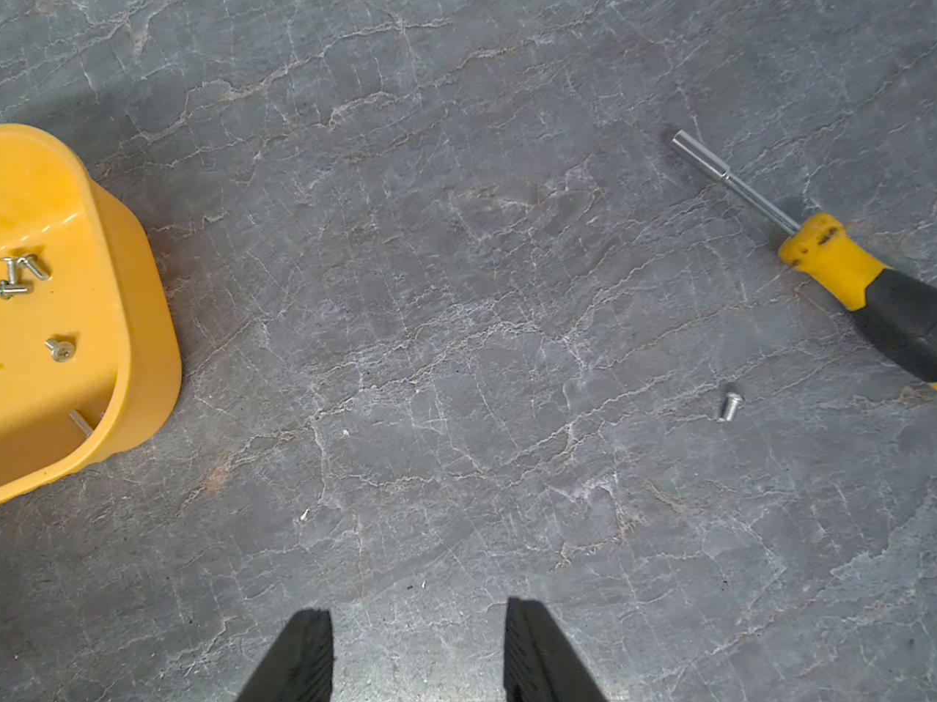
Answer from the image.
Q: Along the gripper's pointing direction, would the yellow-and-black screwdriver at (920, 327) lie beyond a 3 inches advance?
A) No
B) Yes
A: B) Yes
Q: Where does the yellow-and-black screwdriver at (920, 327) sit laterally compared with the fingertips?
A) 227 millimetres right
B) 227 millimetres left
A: A) 227 millimetres right
